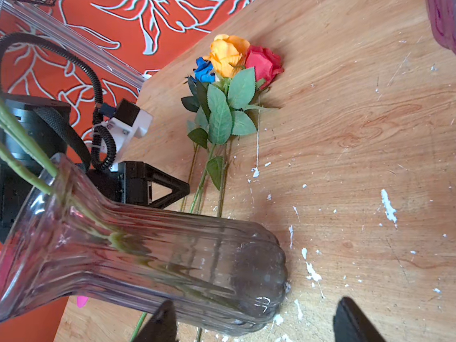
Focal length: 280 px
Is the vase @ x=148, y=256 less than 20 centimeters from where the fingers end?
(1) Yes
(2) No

1

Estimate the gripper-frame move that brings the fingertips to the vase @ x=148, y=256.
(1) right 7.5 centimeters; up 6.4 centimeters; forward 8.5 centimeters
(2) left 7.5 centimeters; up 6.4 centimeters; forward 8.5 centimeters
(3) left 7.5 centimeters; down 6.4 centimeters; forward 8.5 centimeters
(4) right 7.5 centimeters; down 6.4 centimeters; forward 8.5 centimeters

3

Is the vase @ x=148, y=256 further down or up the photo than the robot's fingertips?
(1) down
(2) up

2

